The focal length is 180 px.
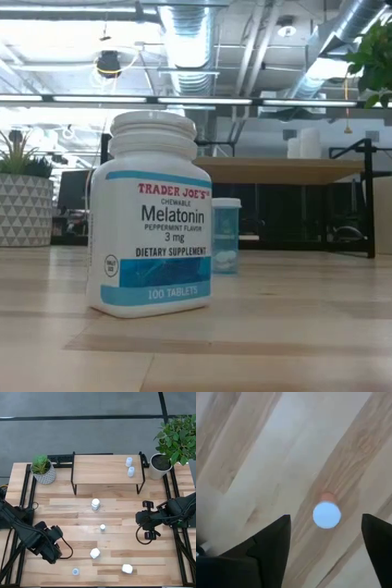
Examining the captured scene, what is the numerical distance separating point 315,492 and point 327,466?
0.117ft

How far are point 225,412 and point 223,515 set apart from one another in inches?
5.32

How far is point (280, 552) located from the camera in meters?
0.082

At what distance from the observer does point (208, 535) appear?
10.38 inches

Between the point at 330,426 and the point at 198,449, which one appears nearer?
the point at 330,426

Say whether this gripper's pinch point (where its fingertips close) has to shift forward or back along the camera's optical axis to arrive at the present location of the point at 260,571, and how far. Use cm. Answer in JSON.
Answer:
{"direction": "back", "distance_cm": 4.7}

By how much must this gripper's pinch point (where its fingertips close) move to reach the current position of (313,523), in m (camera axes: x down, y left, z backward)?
(0.023, -0.007, -0.124)

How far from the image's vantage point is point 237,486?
24.2cm

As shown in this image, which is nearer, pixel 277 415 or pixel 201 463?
pixel 277 415

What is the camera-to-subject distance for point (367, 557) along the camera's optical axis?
227 millimetres

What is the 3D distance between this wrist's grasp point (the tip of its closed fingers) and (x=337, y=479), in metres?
0.119

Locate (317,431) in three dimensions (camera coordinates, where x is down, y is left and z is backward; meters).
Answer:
(-0.071, -0.028, -0.211)

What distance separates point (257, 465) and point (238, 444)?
3.6 cm

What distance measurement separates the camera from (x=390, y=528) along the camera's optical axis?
80 millimetres

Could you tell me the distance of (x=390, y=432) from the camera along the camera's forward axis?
0.196m

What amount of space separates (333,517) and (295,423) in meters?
0.123

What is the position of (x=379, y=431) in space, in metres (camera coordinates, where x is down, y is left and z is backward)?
(-0.069, -0.100, -0.198)

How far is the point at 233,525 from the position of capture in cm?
25.4

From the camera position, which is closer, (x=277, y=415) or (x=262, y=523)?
(x=277, y=415)

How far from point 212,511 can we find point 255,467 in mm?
89

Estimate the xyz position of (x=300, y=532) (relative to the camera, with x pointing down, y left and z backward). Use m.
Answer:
(0.058, -0.010, -0.238)

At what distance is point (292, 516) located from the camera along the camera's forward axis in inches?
9.29

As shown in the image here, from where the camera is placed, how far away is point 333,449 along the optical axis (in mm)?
211

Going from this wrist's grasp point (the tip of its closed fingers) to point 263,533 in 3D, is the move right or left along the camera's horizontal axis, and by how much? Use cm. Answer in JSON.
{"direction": "left", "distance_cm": 3.4}
